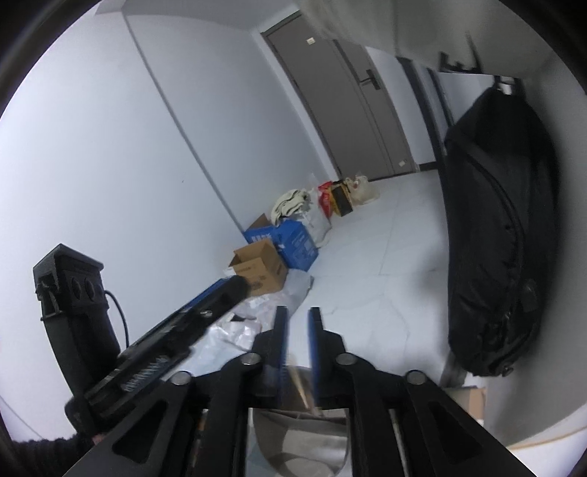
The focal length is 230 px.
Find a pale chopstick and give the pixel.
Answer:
[298, 384]

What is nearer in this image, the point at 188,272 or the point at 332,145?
the point at 188,272

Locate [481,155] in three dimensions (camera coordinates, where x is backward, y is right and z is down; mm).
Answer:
(-156, 183, -87)

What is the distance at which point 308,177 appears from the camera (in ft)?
6.966

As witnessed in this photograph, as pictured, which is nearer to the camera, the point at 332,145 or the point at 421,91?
the point at 421,91

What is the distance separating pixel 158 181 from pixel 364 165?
6.452 feet

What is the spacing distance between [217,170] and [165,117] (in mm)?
485

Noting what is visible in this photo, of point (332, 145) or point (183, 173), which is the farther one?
point (332, 145)

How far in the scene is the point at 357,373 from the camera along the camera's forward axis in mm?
71

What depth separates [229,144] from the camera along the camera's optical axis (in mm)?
1404

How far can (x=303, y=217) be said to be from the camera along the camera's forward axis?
56.66 inches

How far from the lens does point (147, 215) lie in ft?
3.063

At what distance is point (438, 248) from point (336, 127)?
167.4 centimetres

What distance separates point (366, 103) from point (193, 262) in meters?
2.003

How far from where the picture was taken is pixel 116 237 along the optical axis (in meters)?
0.796

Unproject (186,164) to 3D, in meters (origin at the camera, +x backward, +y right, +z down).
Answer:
(-1.136, -0.599, -0.425)

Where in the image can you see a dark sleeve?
(40, 455)

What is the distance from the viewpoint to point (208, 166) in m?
1.255

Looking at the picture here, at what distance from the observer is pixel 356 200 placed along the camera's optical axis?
6.108ft
